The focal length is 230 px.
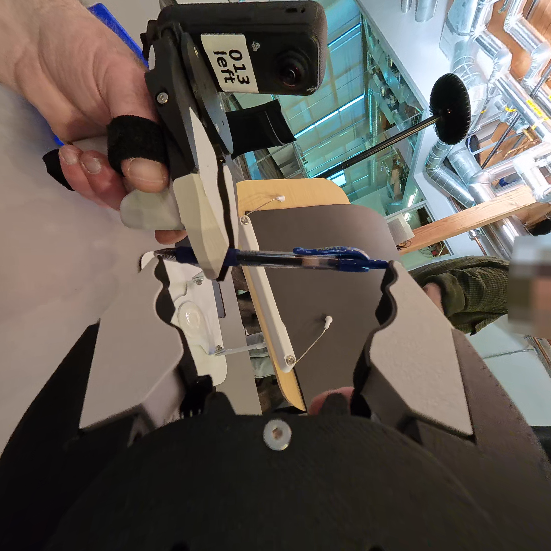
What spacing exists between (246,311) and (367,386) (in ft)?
6.982

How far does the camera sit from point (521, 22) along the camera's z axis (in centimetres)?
204.4

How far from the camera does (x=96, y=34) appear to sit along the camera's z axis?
0.126 meters

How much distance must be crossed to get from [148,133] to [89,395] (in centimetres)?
11.8

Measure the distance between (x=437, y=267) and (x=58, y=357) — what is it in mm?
1078

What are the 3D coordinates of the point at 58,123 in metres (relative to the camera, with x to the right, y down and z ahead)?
(-0.140, -0.098, 0.150)

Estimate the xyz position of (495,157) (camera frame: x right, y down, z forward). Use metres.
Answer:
(2.951, -1.578, 3.097)

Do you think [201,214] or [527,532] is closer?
[527,532]

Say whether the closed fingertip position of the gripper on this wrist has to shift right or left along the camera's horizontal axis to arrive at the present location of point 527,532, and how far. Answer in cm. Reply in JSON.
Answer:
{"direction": "right", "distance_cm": 4.4}

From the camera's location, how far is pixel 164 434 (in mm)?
49

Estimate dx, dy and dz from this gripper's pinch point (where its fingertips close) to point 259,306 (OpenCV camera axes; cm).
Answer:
(-2.2, 5.6, 15.5)

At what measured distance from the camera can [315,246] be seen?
368 millimetres

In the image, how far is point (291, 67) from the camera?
0.498ft

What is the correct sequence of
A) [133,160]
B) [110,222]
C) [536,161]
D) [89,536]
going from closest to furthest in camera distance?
[89,536], [133,160], [110,222], [536,161]

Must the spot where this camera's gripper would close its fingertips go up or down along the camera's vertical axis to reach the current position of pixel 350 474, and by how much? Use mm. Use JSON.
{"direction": "down", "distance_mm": 53}

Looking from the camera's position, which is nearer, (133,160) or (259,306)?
(133,160)

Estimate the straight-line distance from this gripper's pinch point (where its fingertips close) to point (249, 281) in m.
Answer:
0.167

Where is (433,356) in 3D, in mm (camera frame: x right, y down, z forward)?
(49, 25, 71)

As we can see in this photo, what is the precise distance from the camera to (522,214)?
2.554 m

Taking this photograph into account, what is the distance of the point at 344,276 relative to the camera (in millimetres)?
378

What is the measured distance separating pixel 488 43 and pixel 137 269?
11.616ft

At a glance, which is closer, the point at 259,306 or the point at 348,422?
the point at 348,422

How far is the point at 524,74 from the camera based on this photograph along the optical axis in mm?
2301

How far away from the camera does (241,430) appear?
50mm

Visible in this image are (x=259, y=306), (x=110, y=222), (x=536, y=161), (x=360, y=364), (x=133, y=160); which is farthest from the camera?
(x=536, y=161)

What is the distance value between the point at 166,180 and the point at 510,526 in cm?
16.4

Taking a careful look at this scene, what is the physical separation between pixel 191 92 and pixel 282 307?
0.787 feet
